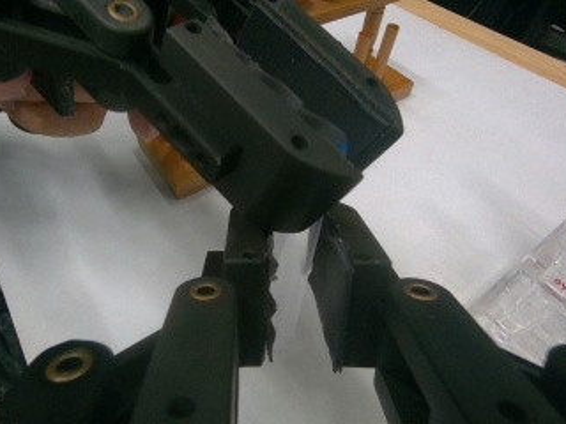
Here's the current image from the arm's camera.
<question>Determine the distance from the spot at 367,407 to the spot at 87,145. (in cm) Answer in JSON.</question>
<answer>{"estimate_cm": 26.2}</answer>
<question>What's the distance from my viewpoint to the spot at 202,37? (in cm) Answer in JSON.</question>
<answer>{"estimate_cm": 9.0}</answer>
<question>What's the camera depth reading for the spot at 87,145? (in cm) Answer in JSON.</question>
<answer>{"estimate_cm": 28.9}</answer>
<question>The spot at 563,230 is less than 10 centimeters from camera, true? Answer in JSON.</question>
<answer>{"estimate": false}</answer>
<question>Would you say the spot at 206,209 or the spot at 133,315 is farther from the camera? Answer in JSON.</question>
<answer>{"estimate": "spot at 206,209"}</answer>
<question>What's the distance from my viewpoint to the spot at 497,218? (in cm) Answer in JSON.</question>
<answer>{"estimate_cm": 27.9}</answer>
